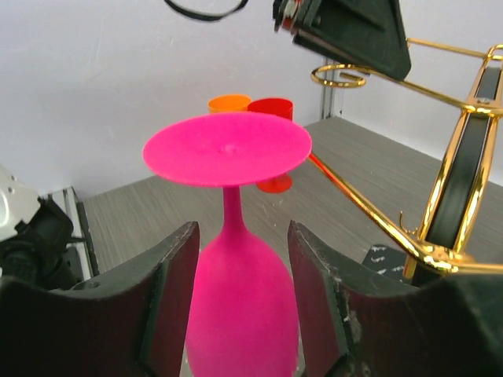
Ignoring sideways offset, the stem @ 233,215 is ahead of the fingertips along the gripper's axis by 10 mm.
